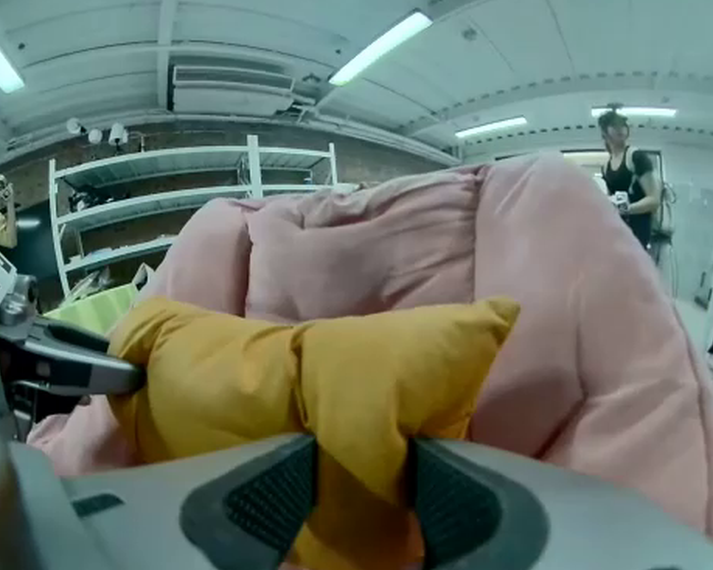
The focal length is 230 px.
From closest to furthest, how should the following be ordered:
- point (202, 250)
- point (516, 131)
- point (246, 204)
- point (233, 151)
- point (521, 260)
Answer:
point (521, 260)
point (202, 250)
point (246, 204)
point (233, 151)
point (516, 131)

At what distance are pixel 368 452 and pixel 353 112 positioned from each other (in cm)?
425.5

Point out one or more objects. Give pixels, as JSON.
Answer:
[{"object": "pillow", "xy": [334, 367]}]

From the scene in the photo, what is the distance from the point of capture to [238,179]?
8.513 ft

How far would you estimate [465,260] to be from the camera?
0.27 meters

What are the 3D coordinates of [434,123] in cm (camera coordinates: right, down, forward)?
(123.1, -269.2, 341.2)

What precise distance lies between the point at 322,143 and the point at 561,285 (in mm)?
3789

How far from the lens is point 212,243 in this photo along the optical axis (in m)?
0.36

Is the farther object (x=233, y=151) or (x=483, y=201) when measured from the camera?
(x=233, y=151)

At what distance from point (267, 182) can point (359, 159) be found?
1603mm

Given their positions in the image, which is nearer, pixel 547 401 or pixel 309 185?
pixel 547 401

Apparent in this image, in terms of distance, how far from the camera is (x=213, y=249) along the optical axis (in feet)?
1.17

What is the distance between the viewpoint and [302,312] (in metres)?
0.34

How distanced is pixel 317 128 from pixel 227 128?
1.19 meters

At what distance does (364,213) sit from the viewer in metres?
0.31

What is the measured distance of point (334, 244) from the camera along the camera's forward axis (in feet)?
0.99

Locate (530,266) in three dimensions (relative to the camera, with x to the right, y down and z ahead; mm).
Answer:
(153, -20, 179)

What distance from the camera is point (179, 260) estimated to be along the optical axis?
329mm
